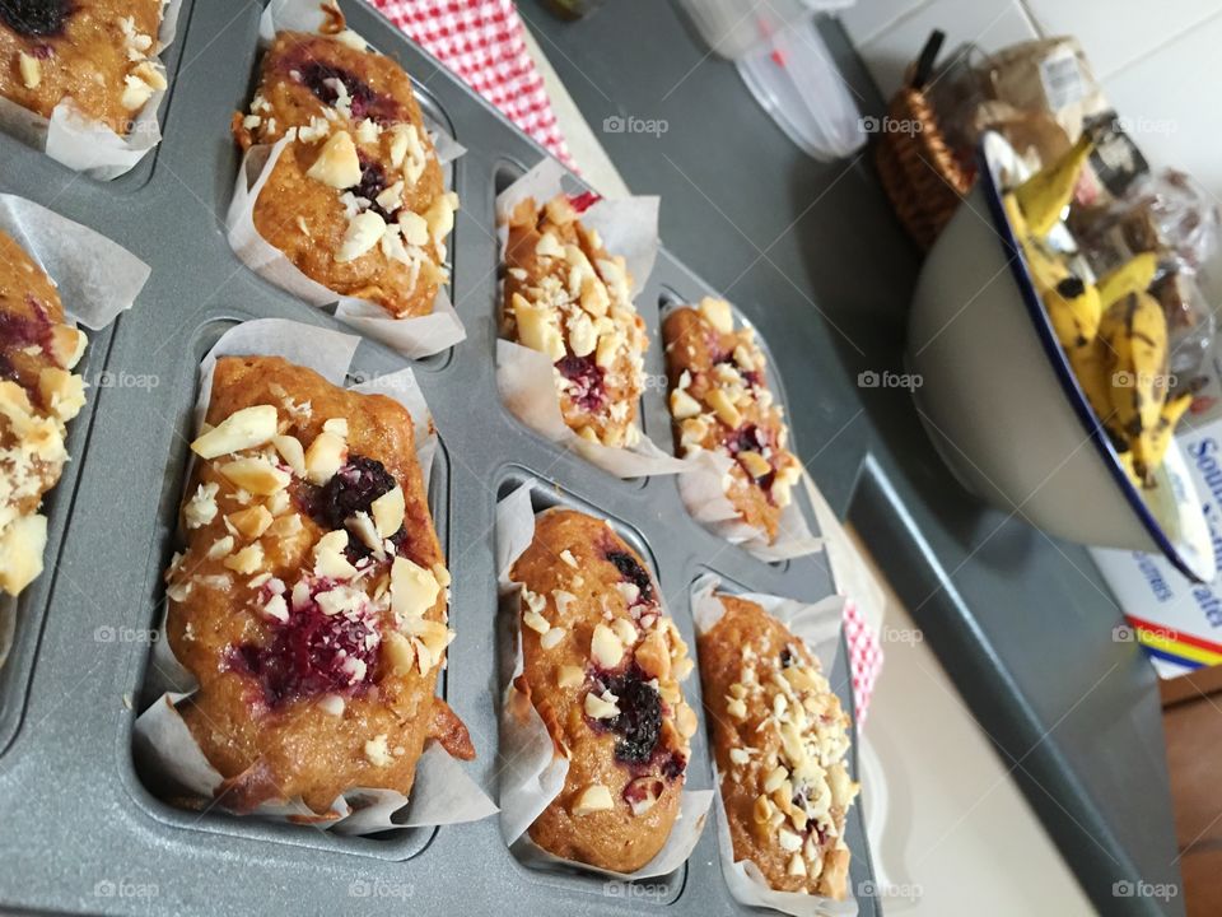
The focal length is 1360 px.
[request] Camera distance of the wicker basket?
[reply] around 94.2 cm
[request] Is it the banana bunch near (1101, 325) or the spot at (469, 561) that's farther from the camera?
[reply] the banana bunch near (1101, 325)
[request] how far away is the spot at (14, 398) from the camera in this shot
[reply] around 43.8 cm
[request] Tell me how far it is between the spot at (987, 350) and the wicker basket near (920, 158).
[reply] around 19.9 cm
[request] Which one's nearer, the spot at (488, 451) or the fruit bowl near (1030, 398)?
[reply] the spot at (488, 451)
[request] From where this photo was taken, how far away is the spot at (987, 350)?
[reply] around 80.6 cm
